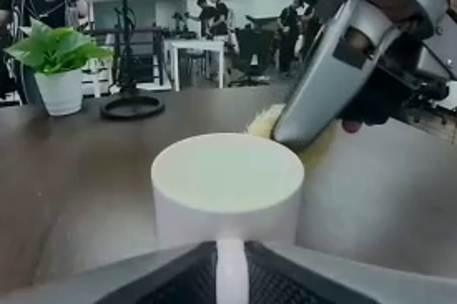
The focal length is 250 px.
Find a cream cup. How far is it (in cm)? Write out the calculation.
Pixel: (226, 191)
Edges: (153, 192), (301, 186)
Span in the image = √((301 - 153)² + (192 - 186)²) = 148 px
Physical span ≈ 7.3 cm
Depth = focal length × physical span / span in the image = 250 × 7.3 / 148 = 12.3 cm
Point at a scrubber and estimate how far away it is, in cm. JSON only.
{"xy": [270, 123], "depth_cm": 16.7}
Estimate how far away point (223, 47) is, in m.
3.557
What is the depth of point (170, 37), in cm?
391.6
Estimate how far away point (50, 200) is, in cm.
23.2
